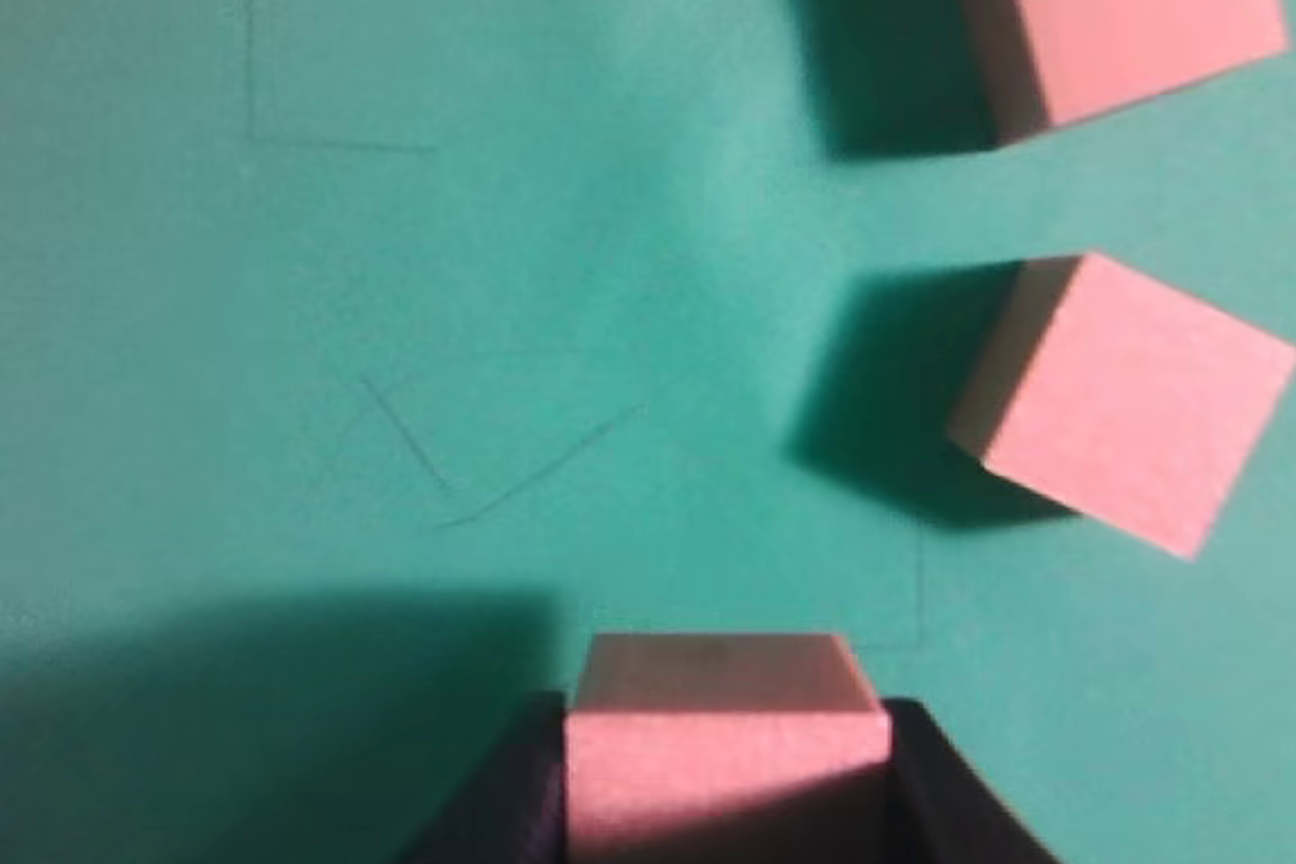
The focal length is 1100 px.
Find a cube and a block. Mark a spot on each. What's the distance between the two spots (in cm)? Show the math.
Cube: pixel (1087, 34), depth ≈ 13.6 cm
Block: pixel (1121, 395), depth ≈ 14.2 cm
Gap across the image ≈ 4.4 cm
Depth gap = 14.2 − 13.6 = 0.6 cm
Total distance = √(gap across the image² + depth gap²) = √(4.4² + 0.6²) = 4.4 cm
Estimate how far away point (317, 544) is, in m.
0.176
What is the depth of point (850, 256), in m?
0.168
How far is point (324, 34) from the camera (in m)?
0.164
